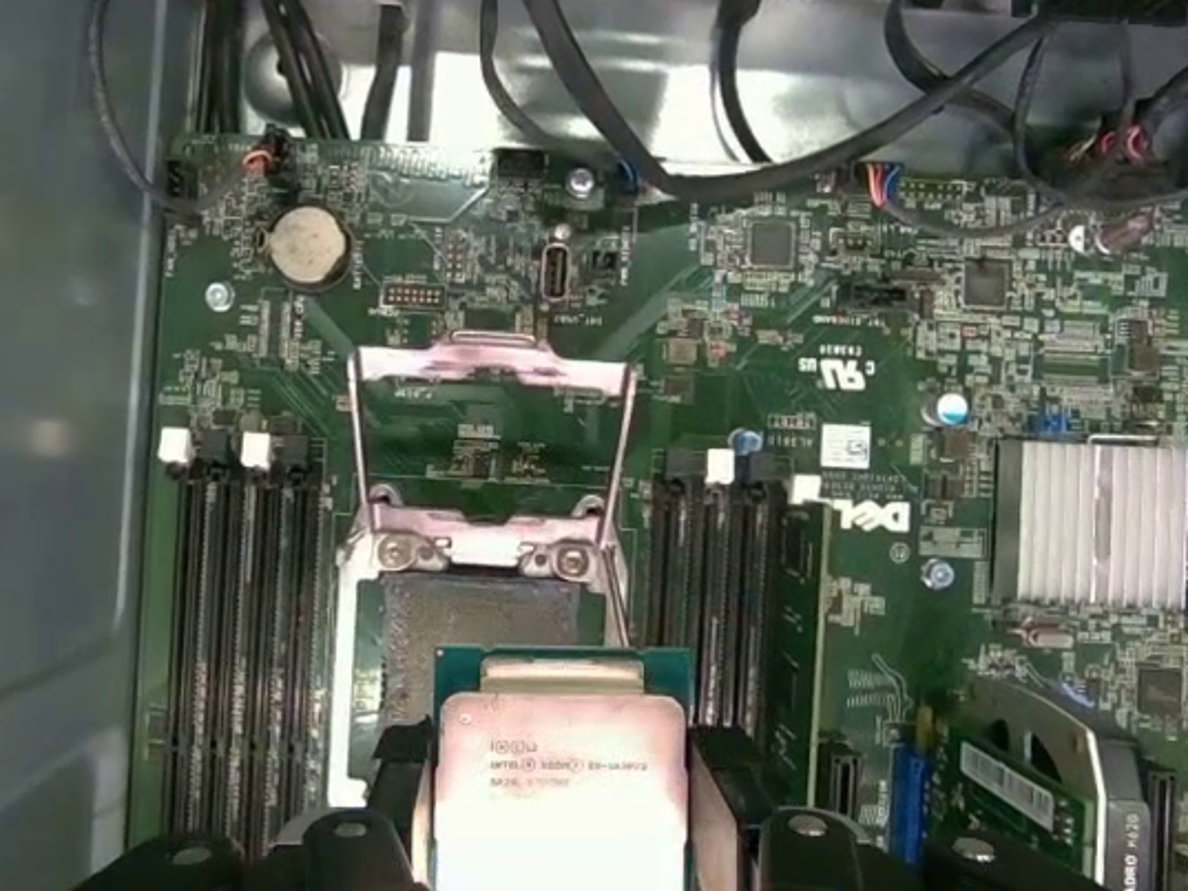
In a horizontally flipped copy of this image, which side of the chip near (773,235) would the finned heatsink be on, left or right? left
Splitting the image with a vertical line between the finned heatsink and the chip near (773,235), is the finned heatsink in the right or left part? right
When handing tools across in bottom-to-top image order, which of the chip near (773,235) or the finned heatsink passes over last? the chip
